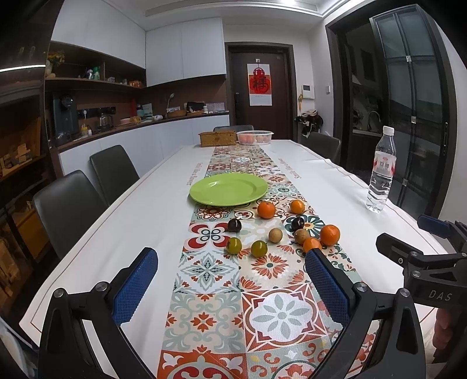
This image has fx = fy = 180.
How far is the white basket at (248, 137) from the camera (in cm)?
126.0
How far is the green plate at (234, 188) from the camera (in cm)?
50.1
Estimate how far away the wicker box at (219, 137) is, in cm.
127.5
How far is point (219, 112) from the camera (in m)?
2.04
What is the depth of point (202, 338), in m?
0.16
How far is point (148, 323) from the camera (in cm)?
17.5
